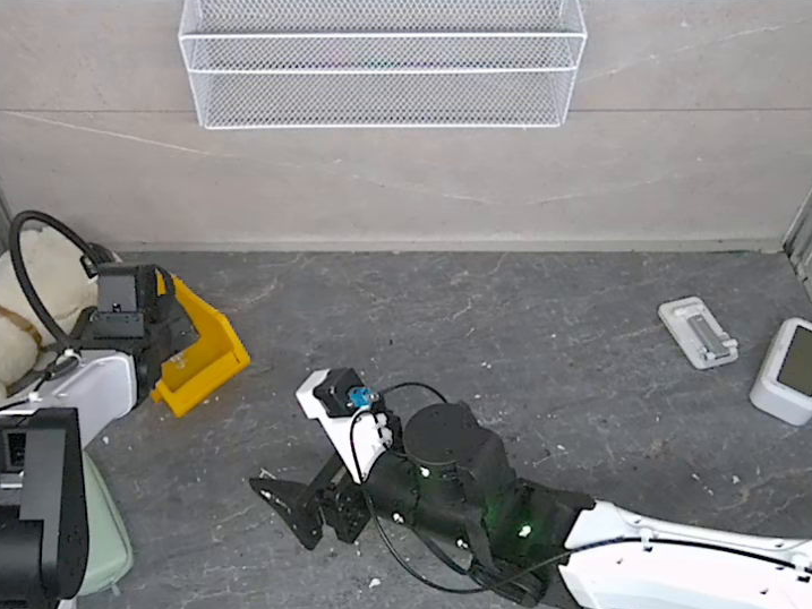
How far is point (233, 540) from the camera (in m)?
0.940
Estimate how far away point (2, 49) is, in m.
1.017
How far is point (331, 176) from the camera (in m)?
1.175
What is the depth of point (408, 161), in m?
1.165
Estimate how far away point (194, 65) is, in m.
0.900
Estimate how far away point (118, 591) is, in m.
0.889
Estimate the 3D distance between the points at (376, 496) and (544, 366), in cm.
48.8
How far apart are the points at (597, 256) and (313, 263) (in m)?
0.422
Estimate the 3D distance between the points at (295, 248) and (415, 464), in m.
0.700
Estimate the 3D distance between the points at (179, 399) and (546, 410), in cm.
46.4
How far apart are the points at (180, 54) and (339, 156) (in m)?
0.322
